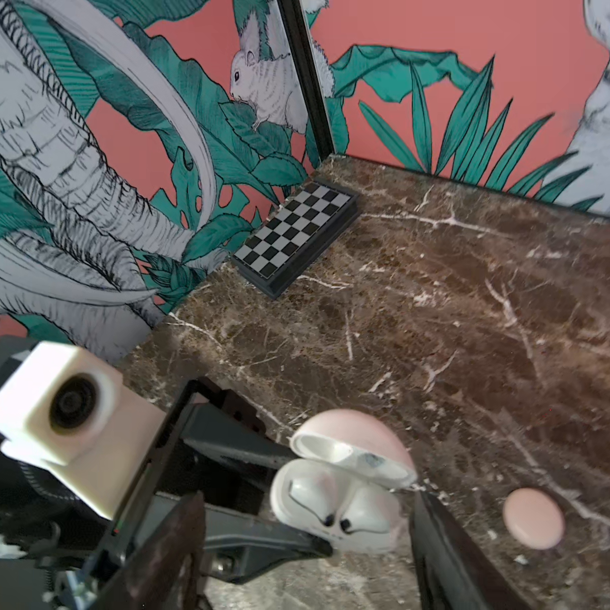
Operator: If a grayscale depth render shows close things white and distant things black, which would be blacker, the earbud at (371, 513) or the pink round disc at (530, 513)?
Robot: The pink round disc.
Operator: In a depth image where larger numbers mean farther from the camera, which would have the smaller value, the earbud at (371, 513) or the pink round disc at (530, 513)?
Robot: The earbud.
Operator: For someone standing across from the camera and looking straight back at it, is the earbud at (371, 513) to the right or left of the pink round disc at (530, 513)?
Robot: Right.
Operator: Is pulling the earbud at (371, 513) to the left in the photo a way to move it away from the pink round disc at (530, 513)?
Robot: Yes.
